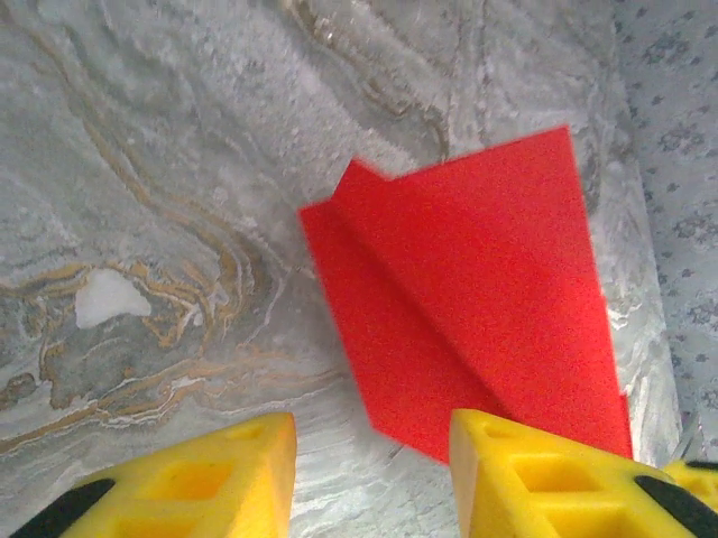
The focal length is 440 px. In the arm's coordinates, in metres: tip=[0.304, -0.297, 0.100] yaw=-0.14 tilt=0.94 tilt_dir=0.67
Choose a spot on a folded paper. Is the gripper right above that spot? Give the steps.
Folded paper: pixel (471, 304)
Spot straight below the gripper: (205, 401)
Offset right in the image ~ 0.061 m
Offset up in the image ~ 0.034 m
Image right, in the arm's axes = (cos(yaw), sin(yaw)) = (cos(-0.14), sin(-0.14)) = (0.990, -0.140)
Image up, in the arm's axes = (-sin(yaw), cos(yaw)) = (0.140, 0.990)
Move = offset right * image right + offset up * image up = 0.061 * (0.990, -0.140) + 0.034 * (0.140, 0.990) = (0.065, 0.025) m
Target = tip + move = (0.304, -0.297) + (0.065, 0.025) = (0.369, -0.272) m
Length of the move = sqrt(0.065**2 + 0.025**2) = 0.070 m
Lined up (within 0.02 m)? 0.070 >= 0.02, so no
